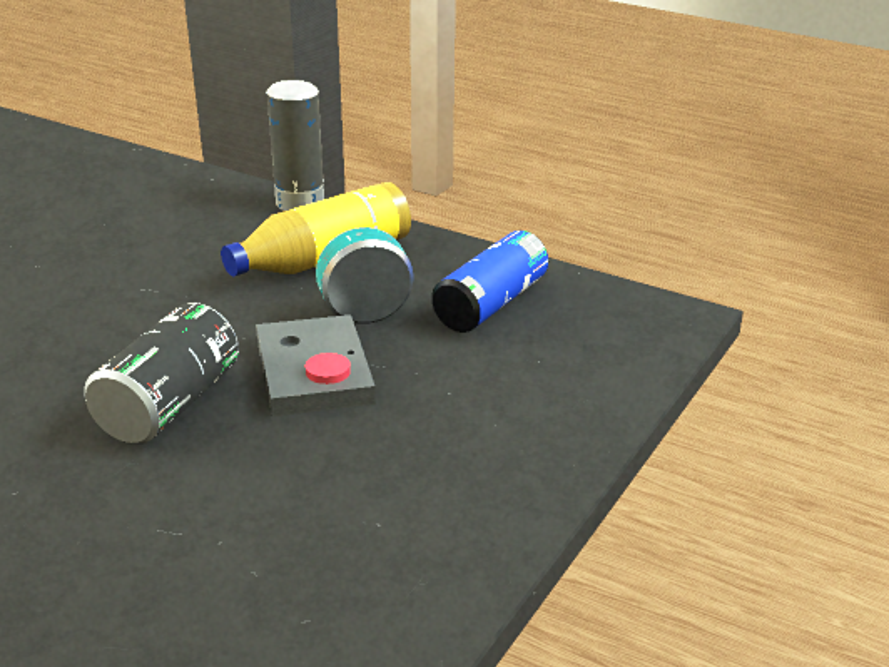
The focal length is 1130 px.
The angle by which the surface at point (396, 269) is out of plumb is 0 deg.
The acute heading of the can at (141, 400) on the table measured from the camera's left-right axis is 67 deg.
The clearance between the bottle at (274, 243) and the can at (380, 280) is 6.2 cm.
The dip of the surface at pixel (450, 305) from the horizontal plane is 90 deg.
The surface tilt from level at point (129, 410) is 90 deg.
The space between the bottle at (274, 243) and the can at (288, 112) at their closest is 6.8 cm.
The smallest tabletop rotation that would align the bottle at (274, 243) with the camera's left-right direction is 39 deg.
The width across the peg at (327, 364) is 3.7 cm.
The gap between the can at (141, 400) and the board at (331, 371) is 2.0 cm.
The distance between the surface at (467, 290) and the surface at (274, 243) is 20.6 cm.
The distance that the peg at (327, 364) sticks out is 0.7 cm.
